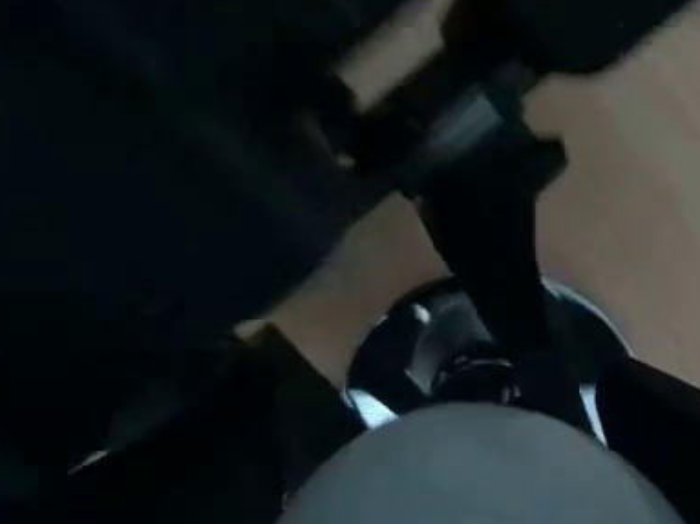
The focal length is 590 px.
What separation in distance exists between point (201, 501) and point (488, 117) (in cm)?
7.4

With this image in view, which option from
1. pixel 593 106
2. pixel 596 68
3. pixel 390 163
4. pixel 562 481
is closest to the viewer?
pixel 562 481

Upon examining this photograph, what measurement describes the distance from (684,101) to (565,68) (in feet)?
0.374

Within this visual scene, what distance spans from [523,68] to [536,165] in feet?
0.055

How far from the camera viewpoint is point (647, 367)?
0.095 metres

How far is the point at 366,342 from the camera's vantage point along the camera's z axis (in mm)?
199

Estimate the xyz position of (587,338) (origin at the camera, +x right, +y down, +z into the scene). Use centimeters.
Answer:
(7.7, 2.5, 18.6)

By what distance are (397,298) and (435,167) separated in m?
0.095

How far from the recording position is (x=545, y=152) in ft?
0.343

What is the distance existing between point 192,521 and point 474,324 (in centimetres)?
13.7

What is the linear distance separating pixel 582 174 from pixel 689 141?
0.112 feet

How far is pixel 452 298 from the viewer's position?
192 mm

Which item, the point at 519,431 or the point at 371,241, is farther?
the point at 371,241

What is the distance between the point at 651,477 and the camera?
83 millimetres

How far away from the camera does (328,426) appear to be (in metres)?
0.131

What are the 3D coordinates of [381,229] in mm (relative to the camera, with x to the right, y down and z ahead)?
(11, -11, 199)

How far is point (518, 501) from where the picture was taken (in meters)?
0.067

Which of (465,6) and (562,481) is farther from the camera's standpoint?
(465,6)

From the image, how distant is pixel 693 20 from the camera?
0.575 feet

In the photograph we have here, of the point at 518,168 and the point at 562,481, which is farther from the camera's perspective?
the point at 518,168

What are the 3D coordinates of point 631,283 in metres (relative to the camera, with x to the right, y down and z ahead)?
(0.091, 0.007, 0.186)

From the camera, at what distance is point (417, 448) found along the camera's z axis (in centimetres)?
7.5

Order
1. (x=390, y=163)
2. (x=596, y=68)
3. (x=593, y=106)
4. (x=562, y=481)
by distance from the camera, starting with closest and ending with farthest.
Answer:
(x=562, y=481) < (x=596, y=68) < (x=390, y=163) < (x=593, y=106)
